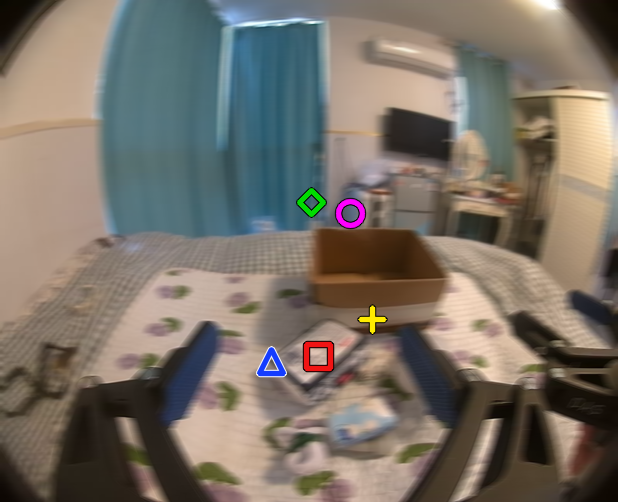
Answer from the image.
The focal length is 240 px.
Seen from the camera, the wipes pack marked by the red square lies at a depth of 275 mm.
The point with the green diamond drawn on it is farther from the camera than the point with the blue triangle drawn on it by 1944 mm.
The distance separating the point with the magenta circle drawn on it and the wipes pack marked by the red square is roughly 1891 mm.
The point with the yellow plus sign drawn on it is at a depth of 353 mm.
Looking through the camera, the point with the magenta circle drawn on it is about 2053 mm away.
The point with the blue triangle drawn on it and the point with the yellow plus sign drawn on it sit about 167 mm from each other.
